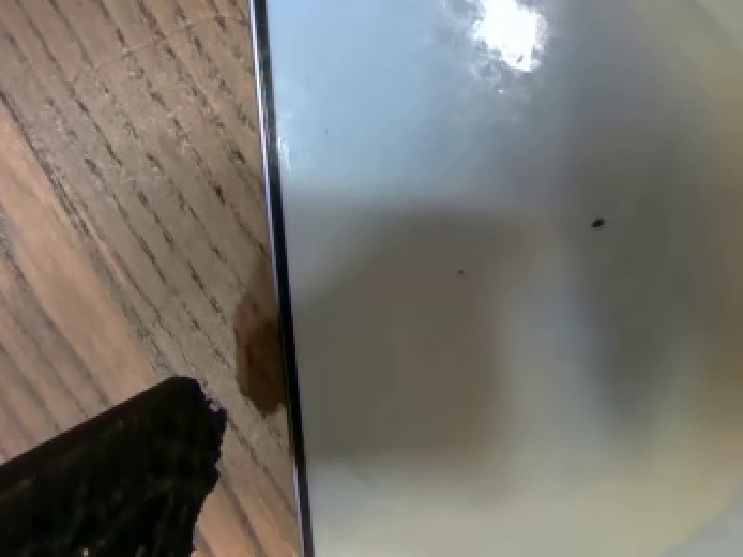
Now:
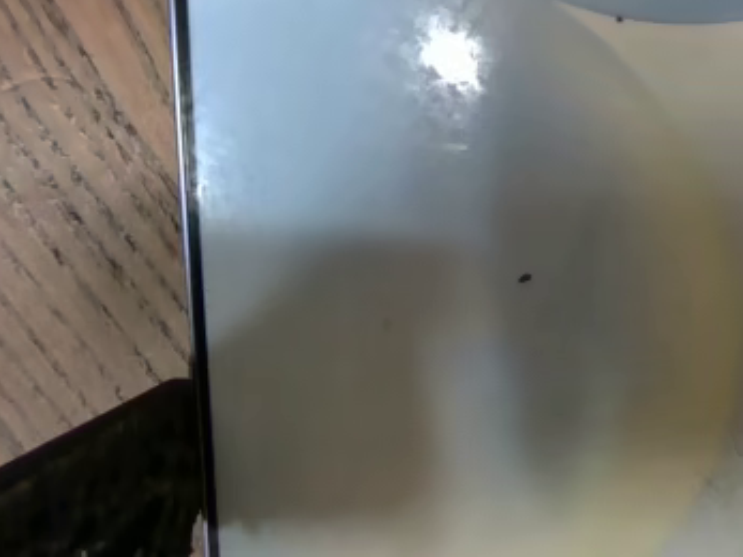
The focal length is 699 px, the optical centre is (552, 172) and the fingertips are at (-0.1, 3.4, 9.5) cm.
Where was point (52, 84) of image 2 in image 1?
[223, 24]
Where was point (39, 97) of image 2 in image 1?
[211, 36]
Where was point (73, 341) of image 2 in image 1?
[230, 278]
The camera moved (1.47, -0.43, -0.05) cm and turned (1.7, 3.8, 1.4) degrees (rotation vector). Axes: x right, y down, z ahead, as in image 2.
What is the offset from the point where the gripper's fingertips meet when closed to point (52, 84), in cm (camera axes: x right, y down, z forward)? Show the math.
Match in image 1: (223, 24)
Lens distortion: small
With the camera's turn undone = (223, 24) rotated by (-1.7, -3.8, -1.4) degrees = (163, 50)
Disparity in x = 163 − 52 = 111 px
Pixels from centre = 163 − 552 = -389 px
Depth = (focal length × move right − pixels from centre × move ahead) / disparity = (699 × 1.47 − (-389) × (-0.05)) / 111 = (1027.53 − 19.45) / 111 = 1008.08 / 111 = 9.1 cm
Right of the camera = (x − centre x) × depth / focal length = (52 − 552) × 9.1 / 699 = -6.5 cm
Down from the camera = (y − centre y) × depth / focal length = (84 − 172) × 9.1 / 699 = -1.1 cm
Offset = (right, down, depth) − fingertips = (-6.5, -1.1, 9.1) − (-0.1, 3.4, 9.5) = (-6.4, -4.5, -0.4) cm
Between the fingers? no
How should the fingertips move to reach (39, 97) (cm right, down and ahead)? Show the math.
Match in image 1: (211, 36)
Lens distortion: small
With the camera's turn undone = (211, 36) rotated by (-1.7, -3.8, -1.4) degrees = (150, 62)
Disparity in x = 150 − 39 = 111 px
Pixels from centre = 150 − 552 = -402 px
Depth = (focal length × move right − pixels from centre × move ahead) / disparity = (699 × 1.47 − (-402) × (-0.05)) / 111 = (1027.53 − 20.1) / 111 = 1007.43 / 111 = 9.1 cm
Right of the camera = (x − centre x) × depth / focal length = (39 − 552) × 9.1 / 699 = -6.7 cm
Down from the camera = (y − centre y) × depth / focal length = (97 − 172) × 9.1 / 699 = -1.0 cm
Offset = (right, down, depth) − fingertips = (-6.7, -1.0, 9.1) − (-0.1, 3.4, 9.5) = (-6.6, -4.4, -0.4) cm
Between the fingers? no
